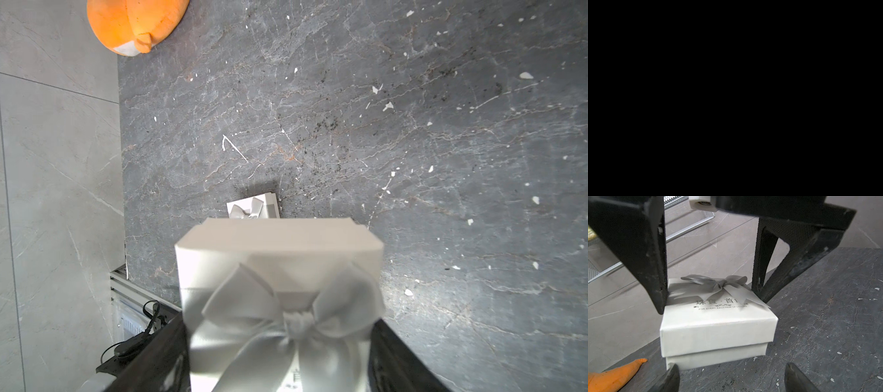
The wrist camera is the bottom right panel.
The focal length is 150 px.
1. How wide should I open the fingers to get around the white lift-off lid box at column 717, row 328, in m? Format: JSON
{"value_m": 0.074}
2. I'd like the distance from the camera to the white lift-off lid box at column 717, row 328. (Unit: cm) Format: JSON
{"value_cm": 9.2}
